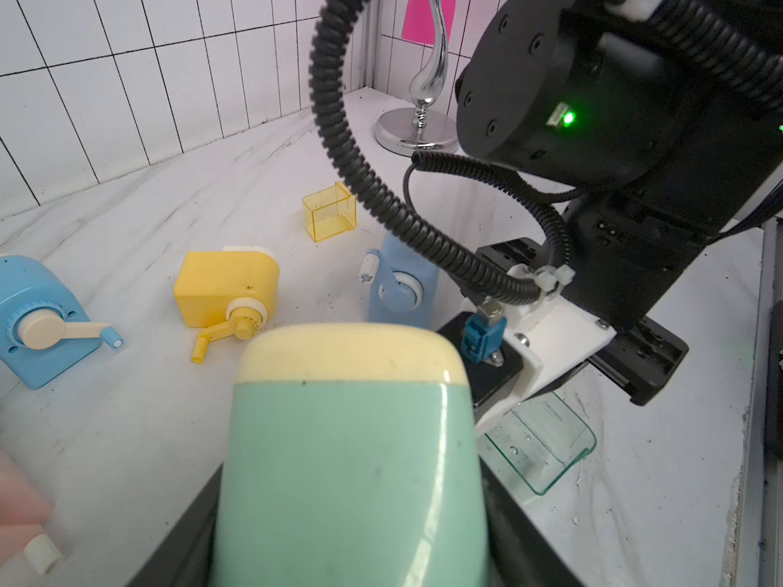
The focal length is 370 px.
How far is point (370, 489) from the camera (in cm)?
6.3
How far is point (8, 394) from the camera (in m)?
0.282
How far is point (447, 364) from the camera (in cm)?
7.6
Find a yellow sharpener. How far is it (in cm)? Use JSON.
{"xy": [227, 283], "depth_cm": 31.1}
